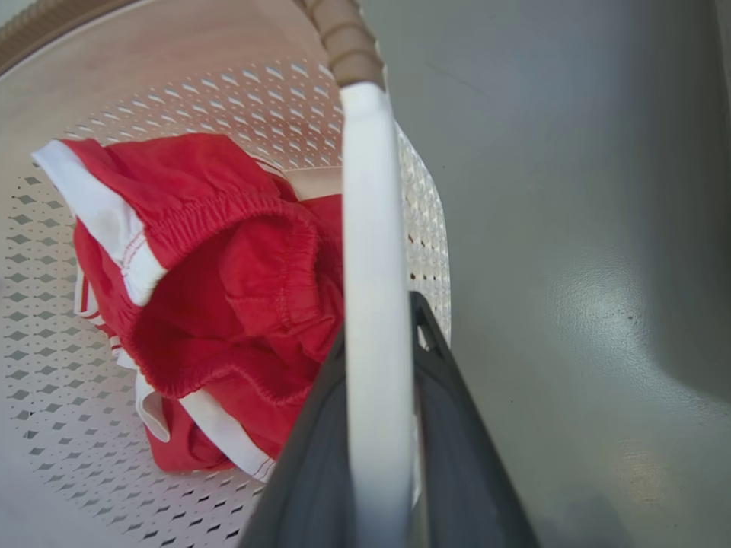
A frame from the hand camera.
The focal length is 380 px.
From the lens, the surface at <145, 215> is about 0.13 m away.
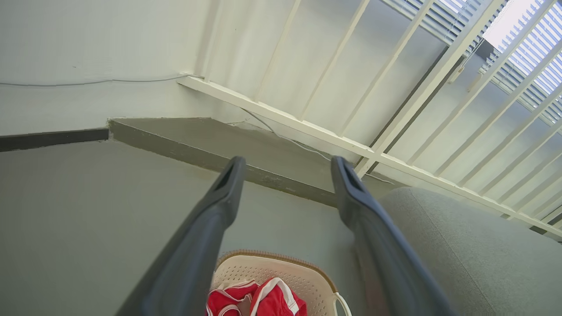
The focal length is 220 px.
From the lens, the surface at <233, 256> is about 0.43 m away.
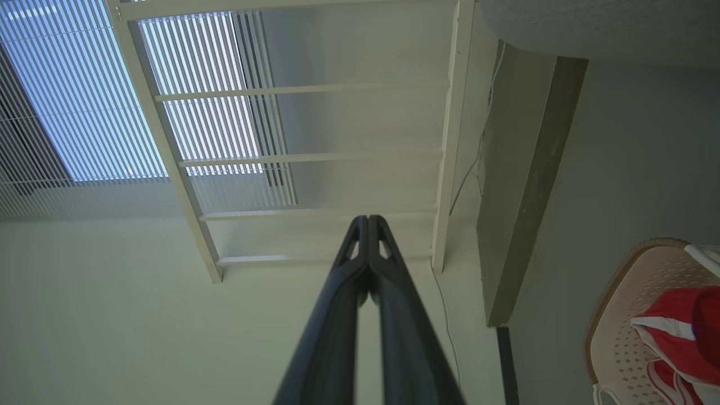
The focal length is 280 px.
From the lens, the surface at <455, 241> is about 1.05 m away.
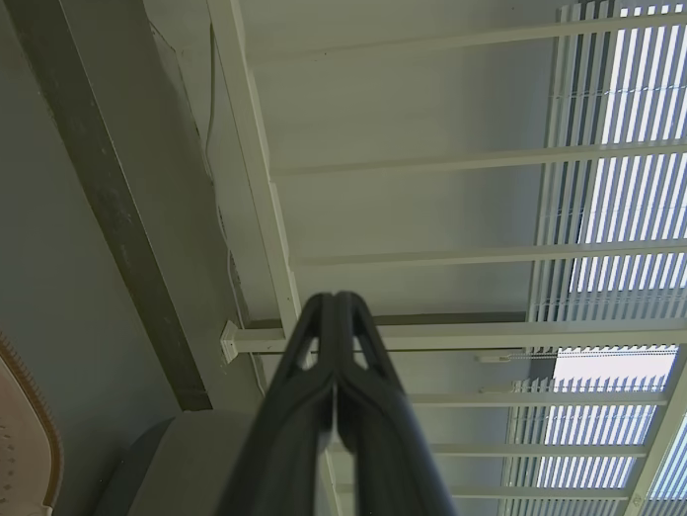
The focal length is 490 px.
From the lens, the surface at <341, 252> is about 1.19 m away.
